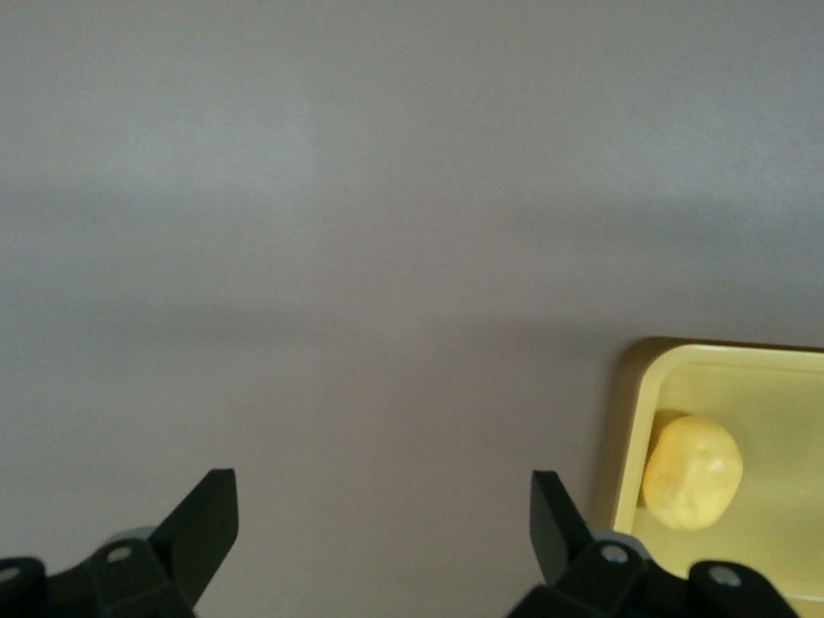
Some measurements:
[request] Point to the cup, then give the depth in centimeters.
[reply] Not in view.
[request] Locate a potato and estimate the distance from the camera (centimeters).
[reply] (692, 473), 36.6 cm
